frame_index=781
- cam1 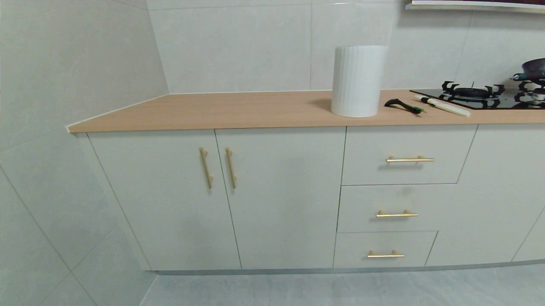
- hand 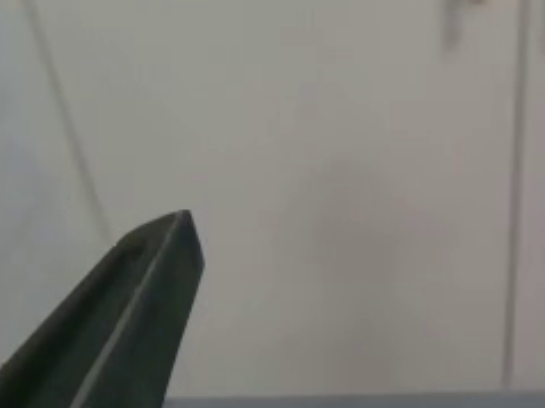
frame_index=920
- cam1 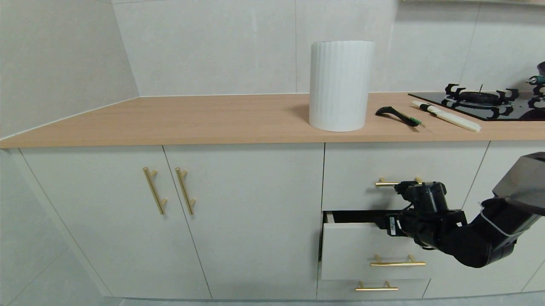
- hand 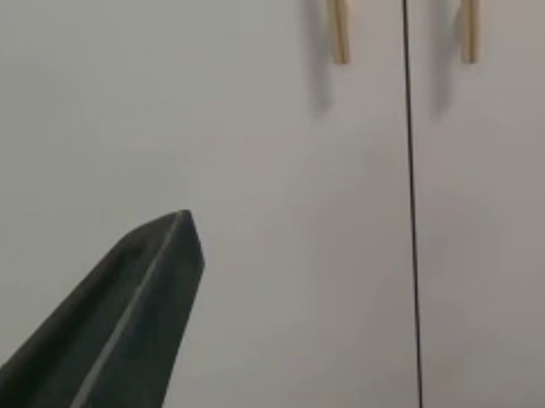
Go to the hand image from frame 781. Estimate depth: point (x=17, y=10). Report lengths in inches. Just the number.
26.0
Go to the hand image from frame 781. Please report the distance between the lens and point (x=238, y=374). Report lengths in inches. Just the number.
32.8
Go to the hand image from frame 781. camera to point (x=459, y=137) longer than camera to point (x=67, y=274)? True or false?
false
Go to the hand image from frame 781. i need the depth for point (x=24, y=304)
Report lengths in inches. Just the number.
27.4
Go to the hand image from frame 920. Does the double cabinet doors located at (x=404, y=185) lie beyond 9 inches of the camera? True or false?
true
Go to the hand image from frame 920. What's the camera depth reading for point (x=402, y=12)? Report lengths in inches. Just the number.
18.4
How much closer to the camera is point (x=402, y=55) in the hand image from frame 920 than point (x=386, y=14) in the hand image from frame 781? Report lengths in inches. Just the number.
4.7
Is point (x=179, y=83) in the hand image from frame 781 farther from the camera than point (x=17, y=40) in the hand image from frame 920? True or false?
true
